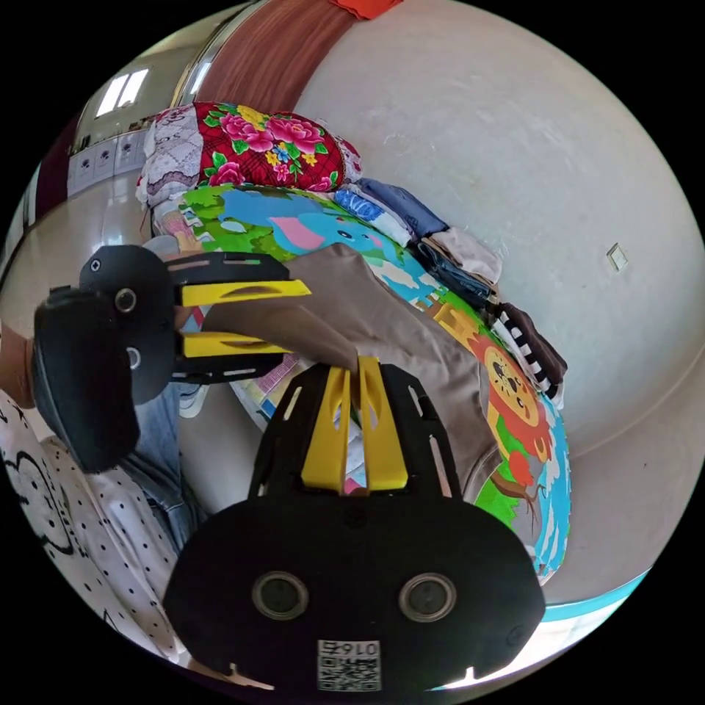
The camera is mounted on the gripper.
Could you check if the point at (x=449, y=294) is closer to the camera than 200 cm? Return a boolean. True
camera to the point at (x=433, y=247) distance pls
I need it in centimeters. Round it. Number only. 74
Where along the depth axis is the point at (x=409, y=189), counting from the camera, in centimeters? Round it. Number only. 98
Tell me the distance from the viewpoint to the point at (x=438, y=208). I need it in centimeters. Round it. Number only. 96
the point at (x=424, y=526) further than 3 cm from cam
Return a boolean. True
